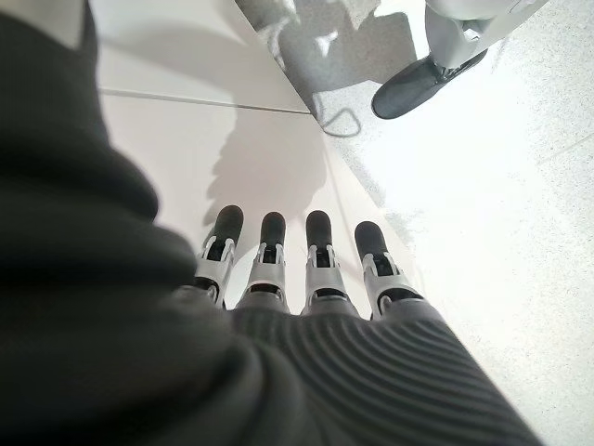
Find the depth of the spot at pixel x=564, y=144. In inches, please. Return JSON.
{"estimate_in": 16.1}
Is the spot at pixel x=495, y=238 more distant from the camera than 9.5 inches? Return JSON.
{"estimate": true}
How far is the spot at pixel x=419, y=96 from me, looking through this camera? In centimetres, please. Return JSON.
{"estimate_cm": 42.8}
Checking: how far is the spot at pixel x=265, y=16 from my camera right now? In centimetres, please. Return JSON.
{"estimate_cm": 47.5}
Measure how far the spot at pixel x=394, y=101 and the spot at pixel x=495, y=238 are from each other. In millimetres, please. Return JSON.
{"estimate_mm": 296}
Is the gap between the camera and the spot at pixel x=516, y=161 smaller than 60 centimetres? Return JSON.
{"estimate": true}
